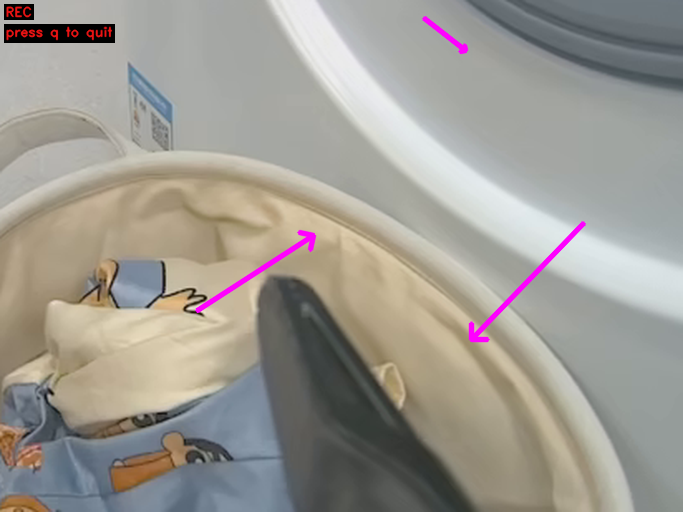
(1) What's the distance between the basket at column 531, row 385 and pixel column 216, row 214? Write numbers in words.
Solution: One hundred eighty-five millimetres.
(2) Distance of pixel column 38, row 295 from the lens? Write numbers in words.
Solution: Four hundred twenty millimetres.
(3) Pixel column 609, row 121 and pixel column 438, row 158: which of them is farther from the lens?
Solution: Pixel column 438, row 158.
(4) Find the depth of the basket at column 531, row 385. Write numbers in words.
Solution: Three hundred eighty-nine millimetres.
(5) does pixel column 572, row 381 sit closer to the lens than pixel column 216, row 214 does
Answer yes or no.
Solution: Yes.
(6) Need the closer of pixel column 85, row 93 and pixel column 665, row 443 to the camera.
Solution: Pixel column 665, row 443.
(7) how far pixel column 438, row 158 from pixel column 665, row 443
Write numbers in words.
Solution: One hundred fifty-one millimetres.
